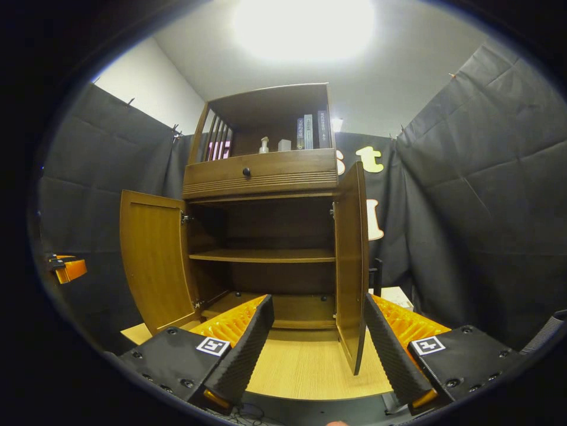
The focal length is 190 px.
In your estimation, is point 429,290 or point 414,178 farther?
point 414,178

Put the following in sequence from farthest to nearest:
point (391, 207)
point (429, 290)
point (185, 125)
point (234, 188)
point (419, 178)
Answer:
point (185, 125) → point (391, 207) → point (419, 178) → point (429, 290) → point (234, 188)

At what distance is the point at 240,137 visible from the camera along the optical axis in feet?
3.232

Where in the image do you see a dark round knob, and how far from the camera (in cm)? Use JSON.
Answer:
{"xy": [247, 171], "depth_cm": 59.5}

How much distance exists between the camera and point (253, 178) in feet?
1.983

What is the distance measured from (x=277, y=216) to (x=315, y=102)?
0.663m

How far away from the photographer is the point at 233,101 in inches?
30.69

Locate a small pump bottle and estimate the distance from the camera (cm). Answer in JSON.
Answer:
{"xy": [264, 147], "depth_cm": 85.5}

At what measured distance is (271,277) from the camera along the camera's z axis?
93.4cm

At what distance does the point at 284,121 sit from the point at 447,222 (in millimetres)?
1052

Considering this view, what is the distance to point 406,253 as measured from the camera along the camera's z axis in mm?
1069

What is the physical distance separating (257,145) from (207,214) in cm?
48.6

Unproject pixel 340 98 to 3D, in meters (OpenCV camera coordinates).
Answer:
(0.444, -1.156, 1.340)

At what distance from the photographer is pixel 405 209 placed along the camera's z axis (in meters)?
1.131

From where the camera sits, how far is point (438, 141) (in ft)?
2.269

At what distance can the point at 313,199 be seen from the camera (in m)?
0.617

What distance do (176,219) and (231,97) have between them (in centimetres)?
68.0

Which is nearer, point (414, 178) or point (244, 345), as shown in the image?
point (244, 345)

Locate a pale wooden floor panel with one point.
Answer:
[300, 364]

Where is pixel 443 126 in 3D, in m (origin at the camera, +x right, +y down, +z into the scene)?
(0.787, -0.527, 0.612)
